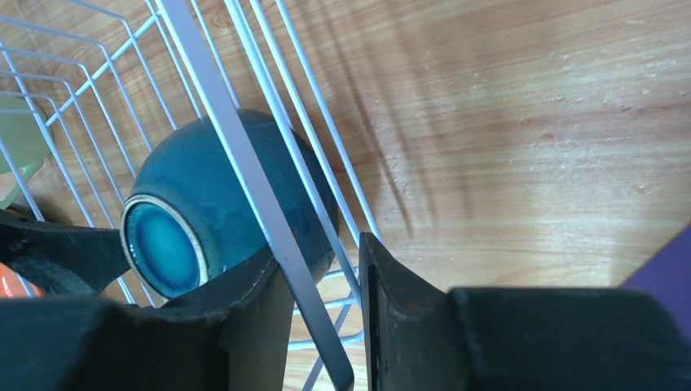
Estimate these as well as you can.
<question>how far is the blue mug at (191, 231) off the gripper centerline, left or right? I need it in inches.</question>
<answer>Roughly 2.3 in left for the blue mug at (191, 231).</answer>
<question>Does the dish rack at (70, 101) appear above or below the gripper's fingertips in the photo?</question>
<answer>The dish rack at (70, 101) appears above the gripper's fingertips in the photo.</answer>
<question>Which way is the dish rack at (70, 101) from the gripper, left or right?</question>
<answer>Left.</answer>
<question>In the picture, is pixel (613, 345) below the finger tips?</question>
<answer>Yes.</answer>
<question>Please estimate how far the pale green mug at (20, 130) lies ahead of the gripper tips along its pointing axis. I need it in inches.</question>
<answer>6.8 in.</answer>
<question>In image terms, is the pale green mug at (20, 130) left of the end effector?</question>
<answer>Yes</answer>
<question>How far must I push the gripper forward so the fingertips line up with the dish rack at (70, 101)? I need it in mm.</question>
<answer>Still 169 mm.</answer>
